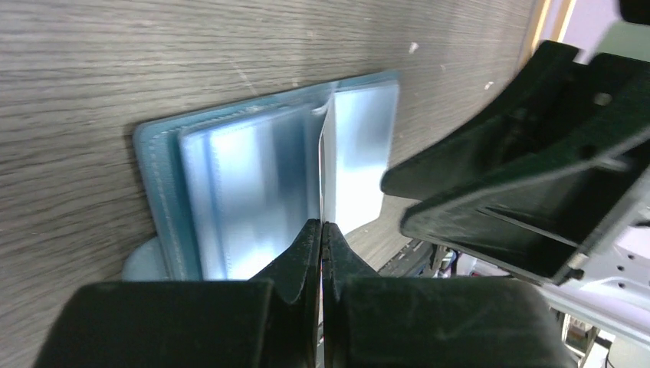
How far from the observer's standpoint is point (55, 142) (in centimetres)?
8.6

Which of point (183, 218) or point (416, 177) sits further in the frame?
point (416, 177)

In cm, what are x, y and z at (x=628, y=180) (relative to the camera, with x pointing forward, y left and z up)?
(13.3, -12.3, 0.2)

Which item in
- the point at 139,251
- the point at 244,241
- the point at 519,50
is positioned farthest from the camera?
the point at 519,50

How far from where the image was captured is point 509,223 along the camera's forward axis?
15.7cm

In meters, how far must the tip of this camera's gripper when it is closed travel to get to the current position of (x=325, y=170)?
0.04

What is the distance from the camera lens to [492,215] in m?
0.15

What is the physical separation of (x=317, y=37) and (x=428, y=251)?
333 mm

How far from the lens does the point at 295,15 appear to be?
0.14 metres

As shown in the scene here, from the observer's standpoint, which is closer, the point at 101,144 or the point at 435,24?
the point at 101,144

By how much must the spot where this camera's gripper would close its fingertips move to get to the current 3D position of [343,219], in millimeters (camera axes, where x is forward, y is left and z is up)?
(64, -15, -4)

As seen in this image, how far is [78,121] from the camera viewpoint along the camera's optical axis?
8.9cm

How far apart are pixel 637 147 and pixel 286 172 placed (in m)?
0.15

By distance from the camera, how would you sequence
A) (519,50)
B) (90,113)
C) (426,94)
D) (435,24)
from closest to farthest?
(90,113)
(435,24)
(426,94)
(519,50)

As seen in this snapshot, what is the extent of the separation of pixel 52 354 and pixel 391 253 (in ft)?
1.00

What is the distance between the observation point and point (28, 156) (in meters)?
0.08

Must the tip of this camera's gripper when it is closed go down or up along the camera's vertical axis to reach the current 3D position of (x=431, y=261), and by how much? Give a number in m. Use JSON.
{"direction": "down", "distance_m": 0.081}

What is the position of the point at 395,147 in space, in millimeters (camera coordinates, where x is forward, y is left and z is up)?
(251, -54, 29)

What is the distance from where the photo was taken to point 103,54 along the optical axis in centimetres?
8.8

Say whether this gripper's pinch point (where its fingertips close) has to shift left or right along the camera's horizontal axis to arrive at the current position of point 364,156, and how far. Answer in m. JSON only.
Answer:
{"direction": "right", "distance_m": 0.027}

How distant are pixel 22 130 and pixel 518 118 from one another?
0.20 m

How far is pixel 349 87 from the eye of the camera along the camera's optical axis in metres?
0.18

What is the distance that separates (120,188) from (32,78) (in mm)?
36

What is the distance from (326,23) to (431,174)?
96 millimetres

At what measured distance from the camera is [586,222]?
14.4 centimetres

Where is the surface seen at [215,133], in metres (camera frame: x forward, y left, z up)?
(0.119, 0.039, 0.019)

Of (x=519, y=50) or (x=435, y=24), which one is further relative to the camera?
(x=519, y=50)
